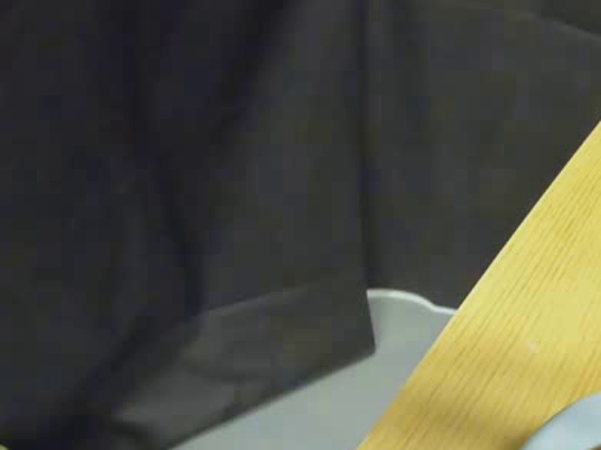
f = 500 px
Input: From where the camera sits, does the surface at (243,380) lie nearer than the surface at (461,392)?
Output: No
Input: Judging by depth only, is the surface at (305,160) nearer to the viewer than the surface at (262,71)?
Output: No
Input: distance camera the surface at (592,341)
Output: 0.190 meters
